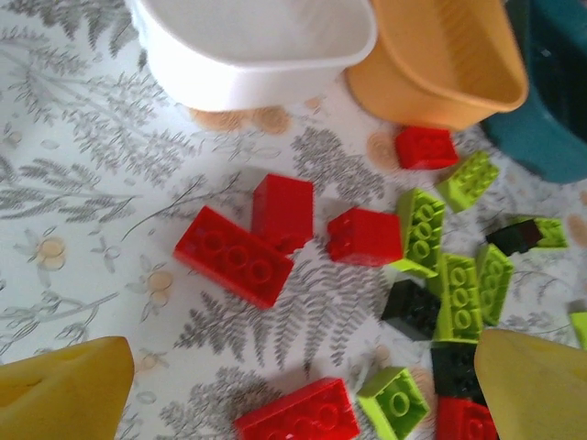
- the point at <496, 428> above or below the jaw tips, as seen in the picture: below
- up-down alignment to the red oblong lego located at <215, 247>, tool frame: down 3.1 cm
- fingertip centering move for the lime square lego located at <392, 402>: right 5.6 cm; down 12.2 cm
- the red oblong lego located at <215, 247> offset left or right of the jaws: left 4.9 cm
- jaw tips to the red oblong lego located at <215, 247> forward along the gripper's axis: 10.7 cm
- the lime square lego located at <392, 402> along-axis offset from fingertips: 7.7 cm
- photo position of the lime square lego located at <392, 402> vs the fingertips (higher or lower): lower
